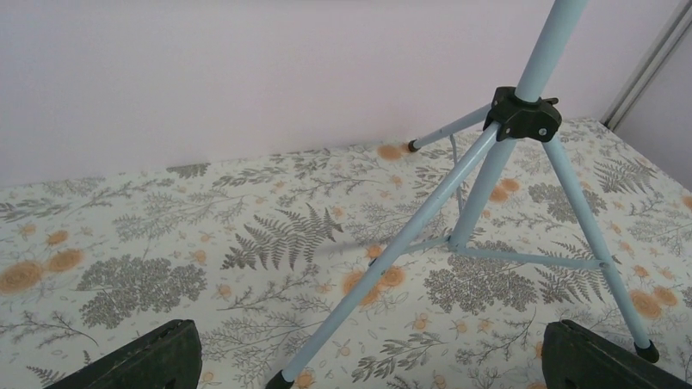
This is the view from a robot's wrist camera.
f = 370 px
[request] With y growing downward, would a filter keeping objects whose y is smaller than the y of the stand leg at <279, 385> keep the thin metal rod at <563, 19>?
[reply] Yes
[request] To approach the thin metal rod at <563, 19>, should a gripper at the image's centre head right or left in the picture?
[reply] Right
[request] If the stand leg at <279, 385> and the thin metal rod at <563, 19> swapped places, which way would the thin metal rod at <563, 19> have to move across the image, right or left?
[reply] Left
